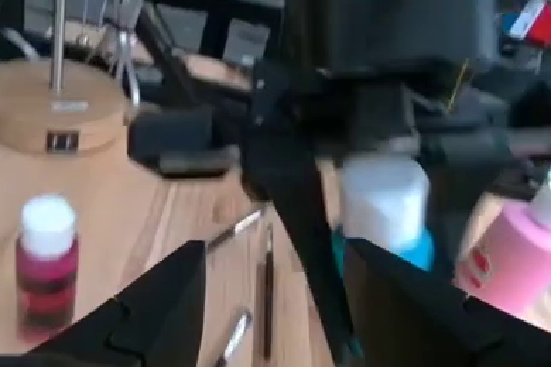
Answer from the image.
How far do I need to slide sideways to line up with the pink bottle at (x=527, y=247), in cm? Tell me briefly. About 16.8 cm to the right, I think.
What advance is still needed to bring the fingertips level with the pink bottle at (x=527, y=247), in cm? Tell me briefly. Still 15.2 cm.
How much farther forward along the approach axis is the small magenta bottle at (x=50, y=239) than the fingertips, in cm? Tell me briefly. Looks like 11.6 cm.
Is the small magenta bottle at (x=50, y=239) positioned to the left or right of the gripper in this frame? Tell me briefly. Looks like left.
